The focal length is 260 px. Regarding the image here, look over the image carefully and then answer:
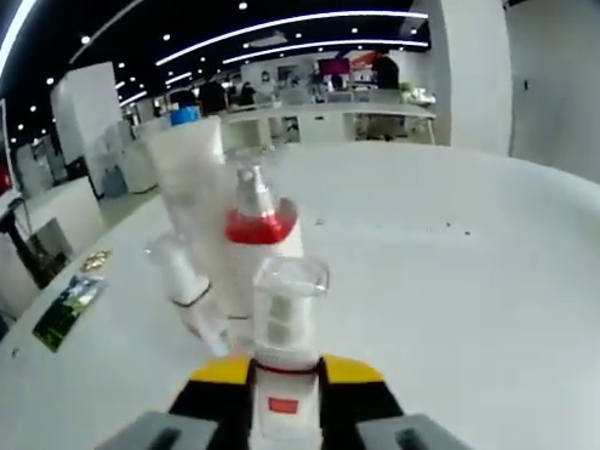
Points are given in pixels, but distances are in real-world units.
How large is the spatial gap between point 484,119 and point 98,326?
2.755 m

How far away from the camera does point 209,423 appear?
0.051 m

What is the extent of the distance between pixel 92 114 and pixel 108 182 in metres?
1.274

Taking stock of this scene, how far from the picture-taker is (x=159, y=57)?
3904mm

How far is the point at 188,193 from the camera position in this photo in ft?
0.476

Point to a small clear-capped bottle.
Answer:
[289,336]

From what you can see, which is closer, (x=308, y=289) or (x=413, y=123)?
(x=308, y=289)

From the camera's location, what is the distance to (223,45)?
4301 millimetres

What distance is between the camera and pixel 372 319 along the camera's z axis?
222mm

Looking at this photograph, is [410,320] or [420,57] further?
[420,57]

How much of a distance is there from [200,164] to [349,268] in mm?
209

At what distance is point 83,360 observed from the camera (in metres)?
0.178

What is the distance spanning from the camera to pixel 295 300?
8.7 cm

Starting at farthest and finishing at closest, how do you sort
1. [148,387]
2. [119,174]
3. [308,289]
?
[119,174] → [148,387] → [308,289]

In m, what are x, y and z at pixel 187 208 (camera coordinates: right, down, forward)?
(-0.071, -0.012, 0.149)

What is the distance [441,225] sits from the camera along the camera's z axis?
350mm

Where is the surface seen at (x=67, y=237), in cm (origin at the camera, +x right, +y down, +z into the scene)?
(-167.6, 4.6, 125.8)

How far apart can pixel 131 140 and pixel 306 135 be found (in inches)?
110.46
